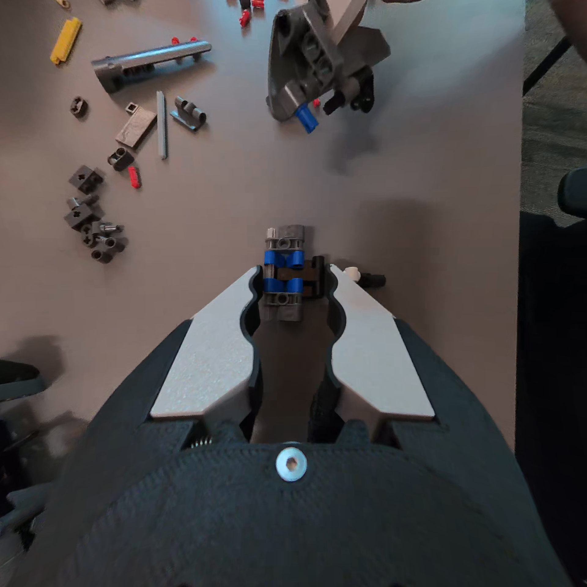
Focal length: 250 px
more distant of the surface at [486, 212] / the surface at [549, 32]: the surface at [549, 32]
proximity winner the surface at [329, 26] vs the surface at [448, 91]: the surface at [329, 26]
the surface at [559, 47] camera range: 24.3 in
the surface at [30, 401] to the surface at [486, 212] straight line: 12.3 in
